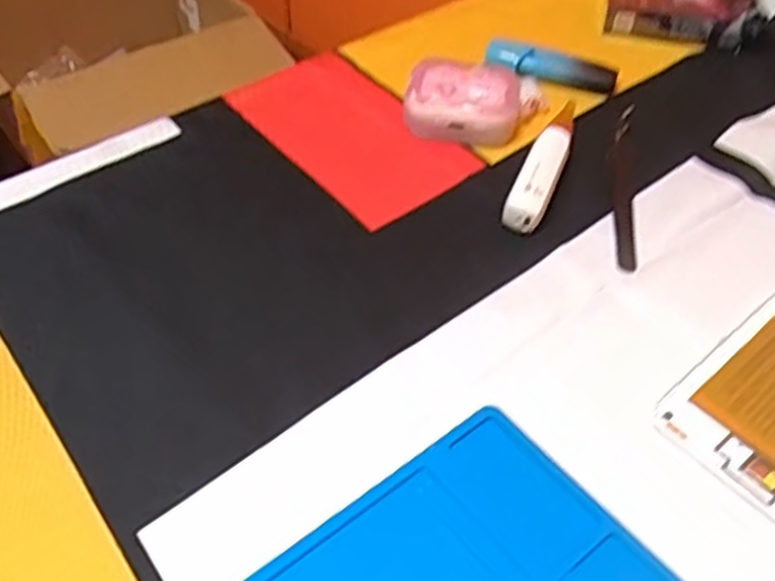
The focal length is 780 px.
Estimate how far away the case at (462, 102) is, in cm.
45.8
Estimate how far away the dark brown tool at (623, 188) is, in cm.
41.7
